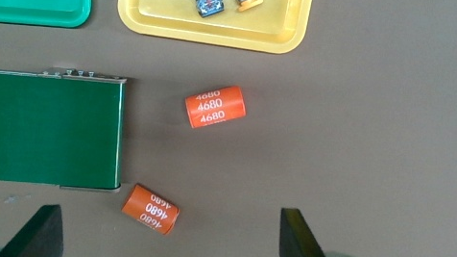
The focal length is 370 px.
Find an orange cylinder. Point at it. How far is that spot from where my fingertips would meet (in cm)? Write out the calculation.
Where the fingertips would meet: pixel (174, 217), depth ≈ 16.4 cm
Orange cylinder: pixel (144, 205), depth ≈ 55.9 cm
Forward = object depth - fingertip depth = 55.9 - 16.4 = 39.5 cm
Right of the fingertips ≈ -7.2 cm
Down from the fingertips ≈ 12.7 cm
Straight-line distance = √(forward² + right² + down²) = √(39.5² + (-7.2)² + 12.7²) = 42.1 cm
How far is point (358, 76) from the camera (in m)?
0.567
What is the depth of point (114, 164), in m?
0.514
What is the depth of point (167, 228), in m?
0.565
